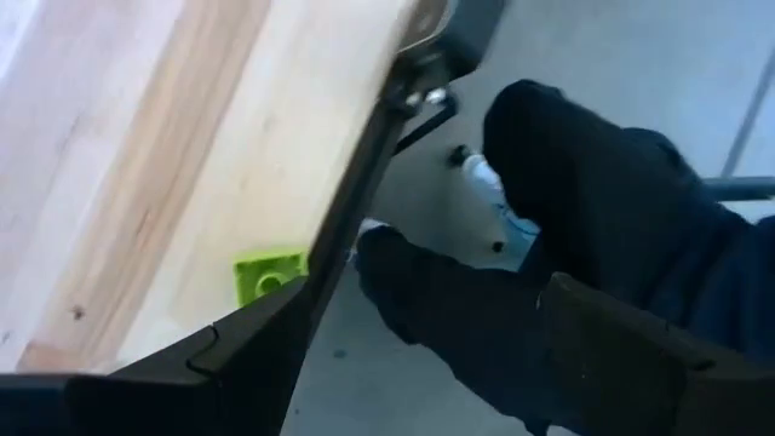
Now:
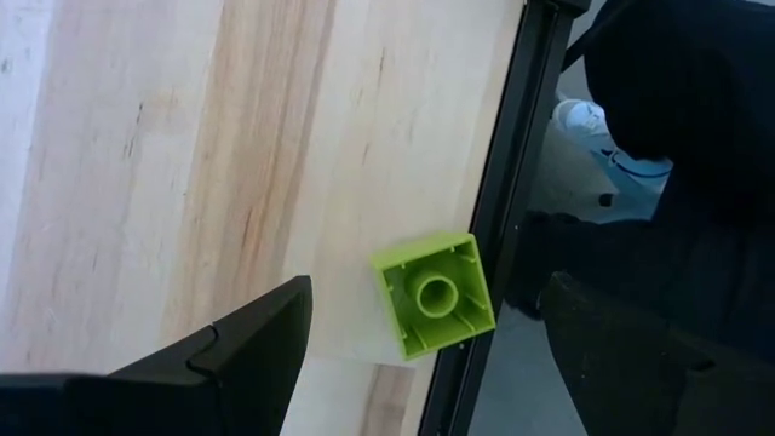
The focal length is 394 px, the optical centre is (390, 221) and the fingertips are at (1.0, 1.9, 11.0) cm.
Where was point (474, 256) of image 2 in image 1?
[301, 264]
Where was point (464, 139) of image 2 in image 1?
[316, 187]
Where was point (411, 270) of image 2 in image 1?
[260, 269]
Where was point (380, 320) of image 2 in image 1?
[232, 302]
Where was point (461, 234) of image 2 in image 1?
[301, 248]
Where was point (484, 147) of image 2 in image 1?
[330, 195]
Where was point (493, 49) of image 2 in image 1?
[348, 130]
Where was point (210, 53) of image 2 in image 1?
[141, 88]
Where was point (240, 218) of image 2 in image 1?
[139, 214]
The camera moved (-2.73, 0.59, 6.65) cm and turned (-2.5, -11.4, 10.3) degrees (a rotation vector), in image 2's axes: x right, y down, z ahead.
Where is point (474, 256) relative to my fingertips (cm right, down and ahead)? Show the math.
Same point in image 1: (301, 264)
Lens distortion: small
Without the rotation = (301, 264) rotated by (2.5, 11.4, -10.3) degrees = (388, 254)
Shift in x = 388 - 474 = -86 px
Pixels from centre = 388 - 390 = -2 px
Depth = (focal length × move right - pixels from centre × move ahead) / shift = (394 × (-2.73) - (-2) × 6.65) / (-86) = (-1075.62 - (-13.3)) / (-86) = -1062.32 / (-86) = 12.4 cm
Right of the camera = (x - centre x) × depth / focal length = (474 - 390) × 12.4 / 394 = 2.6 cm
Down from the camera = (y - centre y) × depth / focal length = (256 - 221) × 12.4 / 394 = 1.1 cm
From the fingertips = (right, down, depth) - fingertips = (2.6, 1.1, 12.4) - (1.0, 1.9, 11.0) = (1.6, -0.8, 1.4) cm
Between the fingers? no
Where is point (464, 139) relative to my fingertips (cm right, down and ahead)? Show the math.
Same point in image 1: (316, 187)
Lens distortion: small
Without the rotation = (316, 187) rotated by (2.5, 11.4, -10.3) degrees = (388, 177)
Shift in x = 388 - 464 = -76 px
Pixels from centre = 388 - 390 = -2 px
Depth = (focal length × move right - pixels from centre × move ahead) / shift = (394 × (-2.73) - (-2) × 6.65) / (-76) = (-1075.62 - (-13.3)) / (-76) = -1062.32 / (-76) = 14.0 cm
Right of the camera = (x - centre x) × depth / focal length = (464 - 390) × 14.0 / 394 = 2.6 cm
Down from the camera = (y - centre y) × depth / focal length = (139 - 221) × 14.0 / 394 = -2.9 cm
From the fingertips = (right, down, depth) - fingertips = (2.6, -2.9, 14.0) - (1.0, 1.9, 11.0) = (1.6, -4.8, 3.0) cm
Between the fingers? no
